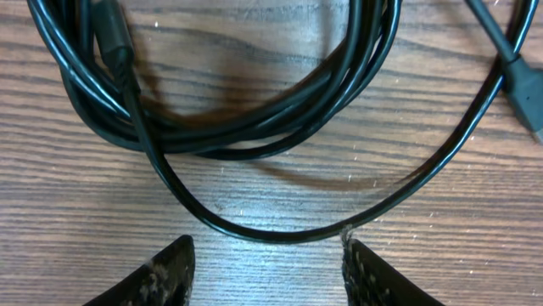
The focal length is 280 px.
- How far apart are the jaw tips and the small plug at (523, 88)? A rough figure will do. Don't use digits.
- twelve centimetres
